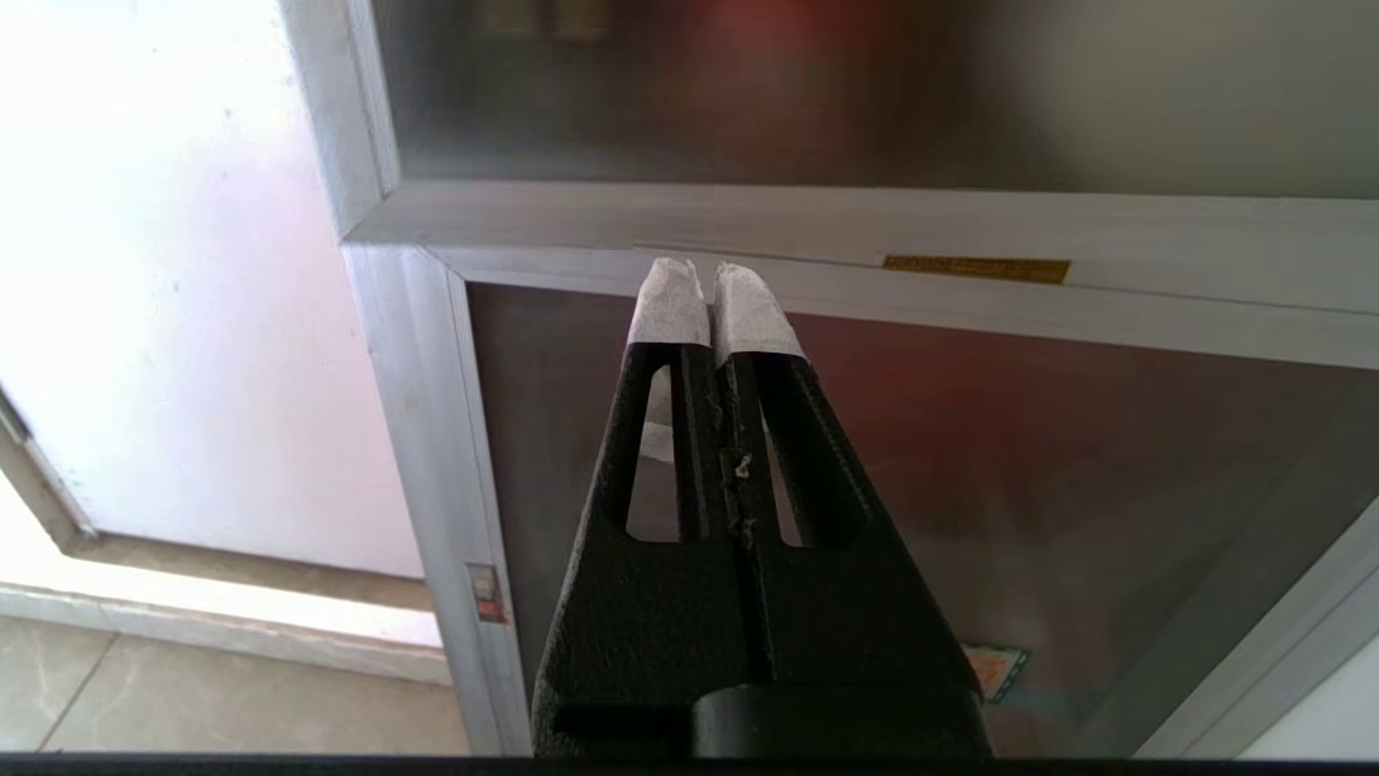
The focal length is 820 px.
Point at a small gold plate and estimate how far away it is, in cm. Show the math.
Pixel: (977, 269)
Endpoints: (881, 266), (1068, 272)
Apparent size = sqrt((1068 - 881)^2 + (272 - 266)^2) = 187 px
True size: about 8.9 cm
Depth = focal length * true size / apparent size = 820 * 8.9 / 187 = 39.0 cm
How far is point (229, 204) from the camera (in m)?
0.729
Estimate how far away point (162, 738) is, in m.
1.123
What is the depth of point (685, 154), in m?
0.402
